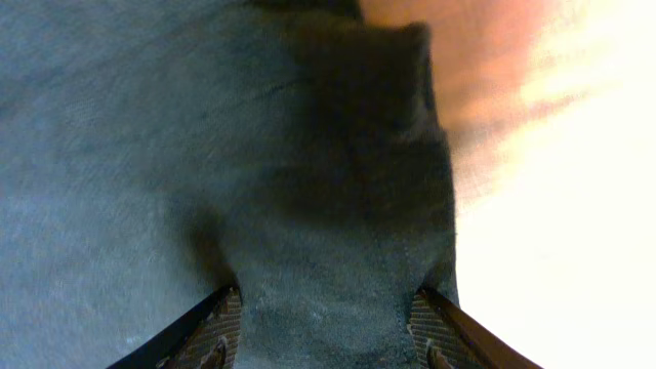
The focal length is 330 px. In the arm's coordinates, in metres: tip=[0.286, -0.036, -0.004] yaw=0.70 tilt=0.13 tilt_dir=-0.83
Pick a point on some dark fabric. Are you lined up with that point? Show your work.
Dark fabric: at (223, 153)
Spot straight below the gripper: (324, 301)
Error right in the picture ≈ -0.024 m
Error up in the picture ≈ 0.044 m
Picture right, in the arm's axes = (cos(yaw), sin(yaw)) = (cos(0.70), sin(0.70)) = (0.765, 0.644)
Picture up, in the arm's axes = (-sin(yaw), cos(yaw)) = (-0.644, 0.765)
Move = error right · picture right + error up · picture up = -0.024 · (0.765, 0.644) + 0.044 · (-0.644, 0.765) = (-0.047, 0.018) m
New position = tip + move = (0.286, -0.036) + (-0.047, 0.018) = (0.239, -0.018) m
Distance to move = √((-0.047)² + 0.018²) = 0.050 m
Lined up (within 0.02 m)? 0.050 ≥ 0.02, so no
